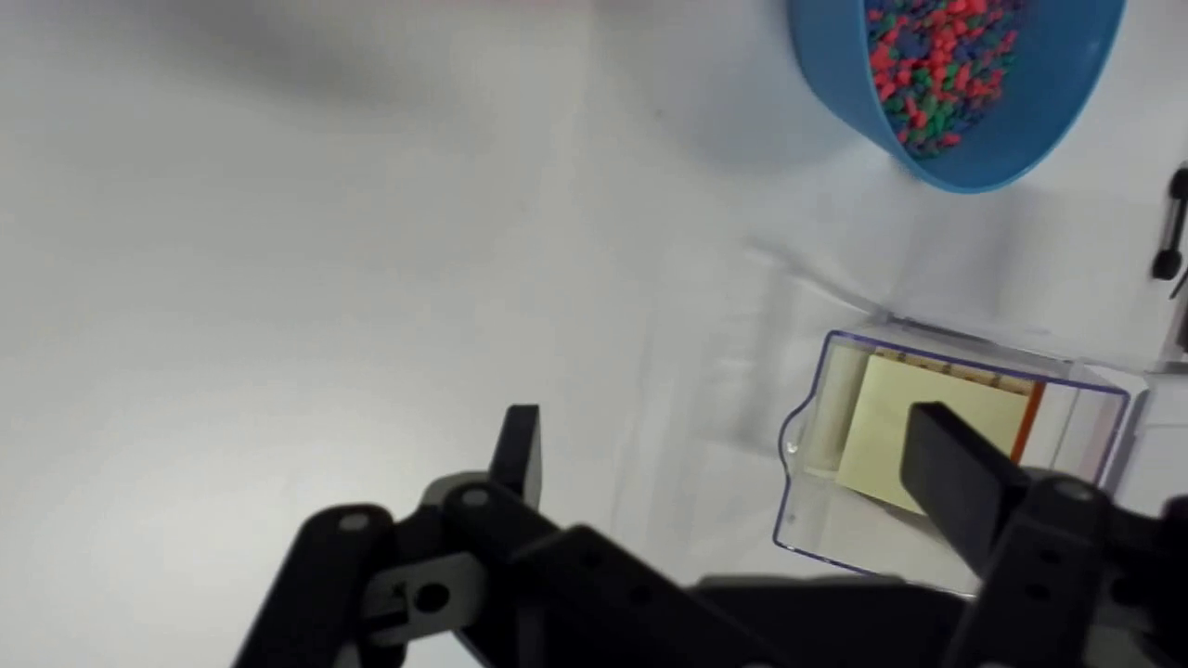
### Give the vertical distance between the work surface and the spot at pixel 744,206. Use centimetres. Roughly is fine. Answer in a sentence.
The spot at pixel 744,206 is 0 cm above the work surface.

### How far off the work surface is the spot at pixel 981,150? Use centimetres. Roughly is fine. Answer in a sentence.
The spot at pixel 981,150 is 4 cm above the work surface.

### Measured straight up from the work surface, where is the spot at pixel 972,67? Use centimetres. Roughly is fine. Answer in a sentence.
The spot at pixel 972,67 is 4 cm above the work surface.

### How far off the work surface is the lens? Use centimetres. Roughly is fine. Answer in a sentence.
The camera is 25 cm above the work surface.

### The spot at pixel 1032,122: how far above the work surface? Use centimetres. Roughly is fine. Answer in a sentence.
The spot at pixel 1032,122 is 5 cm above the work surface.

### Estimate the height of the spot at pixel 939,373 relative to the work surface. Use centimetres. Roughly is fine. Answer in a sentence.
Measured up from the work surface, the spot at pixel 939,373 is at 5 cm.

